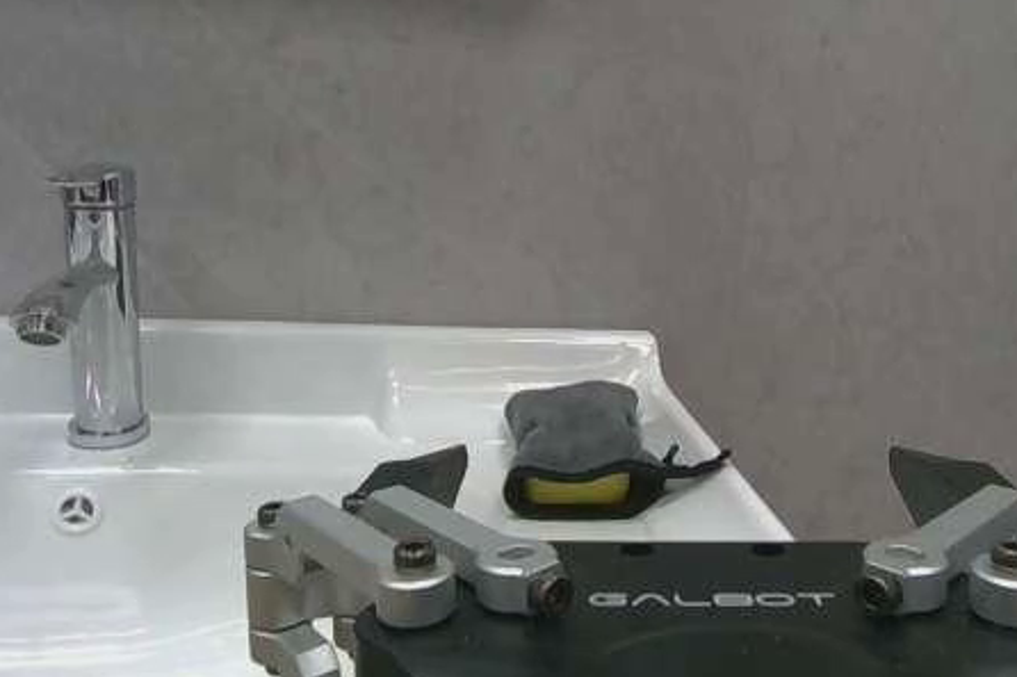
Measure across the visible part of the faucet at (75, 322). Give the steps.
Physical span ≈ 19.1 cm
Opposite edges: (66, 171), (84, 448)
Apparent span = √((84 − 66)² + (448 − 171)²) = 278 px
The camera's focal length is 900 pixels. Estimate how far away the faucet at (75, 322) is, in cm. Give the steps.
Distance from the camera = focal length × physical span ÷ apparent span = 900 × 19.1 ÷ 278 = 61.8 cm
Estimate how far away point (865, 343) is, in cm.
83.5
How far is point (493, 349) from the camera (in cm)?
72.2
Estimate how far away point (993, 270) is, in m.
0.853
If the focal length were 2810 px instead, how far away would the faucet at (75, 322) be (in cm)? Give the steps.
Distance from the camera = focal length × physical span ÷ apparent span = 2810 × 19.1 ÷ 278 = 193.1 cm
